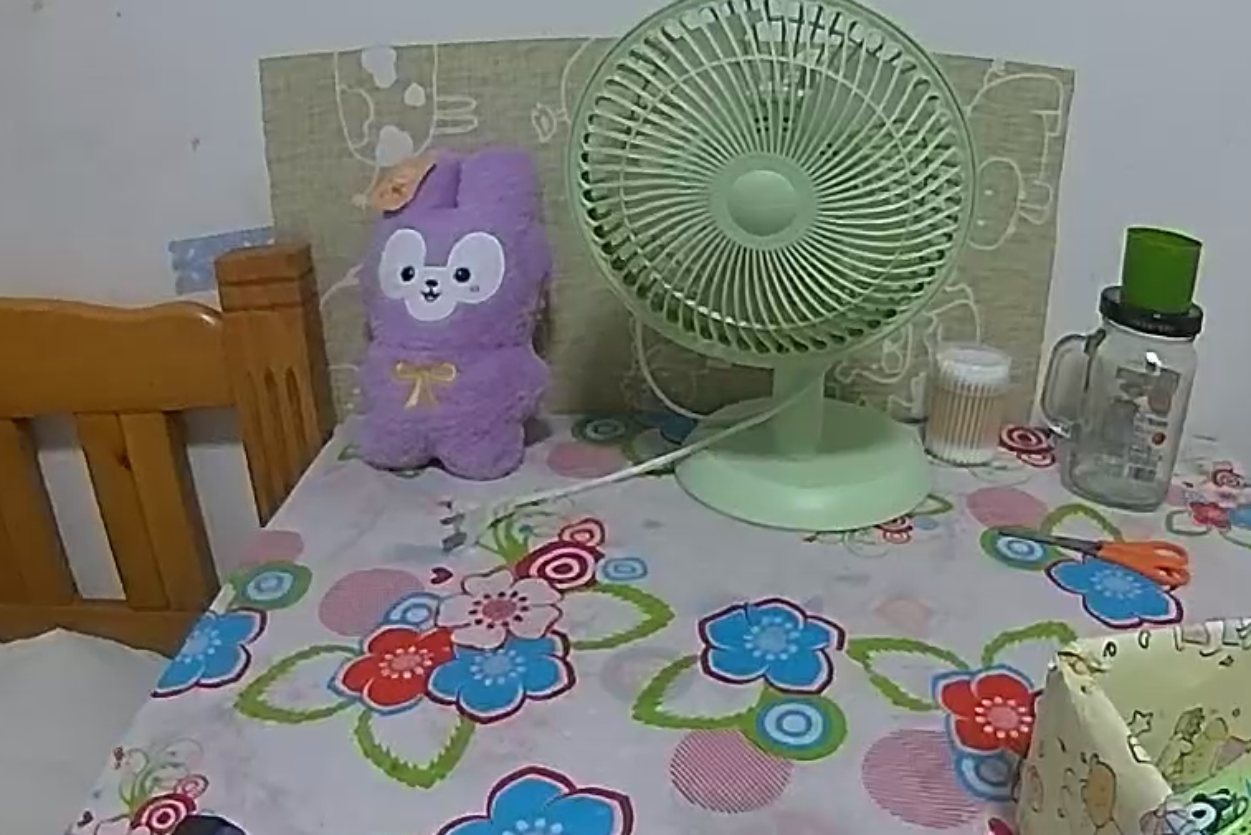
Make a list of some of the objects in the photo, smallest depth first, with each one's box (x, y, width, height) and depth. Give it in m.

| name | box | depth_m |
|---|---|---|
| green plastic round object | [1119, 227, 82, 86] | 0.574 |
| purple plush toy | [354, 147, 198, 331] | 0.642 |
| cotton swab container | [922, 344, 91, 121] | 0.677 |

